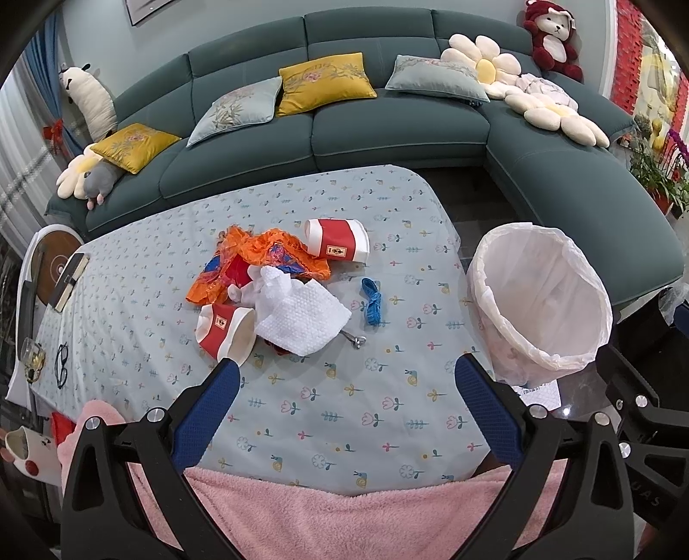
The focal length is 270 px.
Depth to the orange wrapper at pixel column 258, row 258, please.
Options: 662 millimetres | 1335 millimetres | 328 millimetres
328 millimetres
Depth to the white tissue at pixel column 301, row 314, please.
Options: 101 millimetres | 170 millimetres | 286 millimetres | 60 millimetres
286 millimetres
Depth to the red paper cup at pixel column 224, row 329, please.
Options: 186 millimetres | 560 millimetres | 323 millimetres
323 millimetres
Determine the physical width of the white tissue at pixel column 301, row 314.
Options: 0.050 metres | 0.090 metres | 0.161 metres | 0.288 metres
0.090 metres
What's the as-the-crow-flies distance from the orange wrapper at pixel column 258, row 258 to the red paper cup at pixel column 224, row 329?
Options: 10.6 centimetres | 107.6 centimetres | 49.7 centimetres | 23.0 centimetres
10.6 centimetres
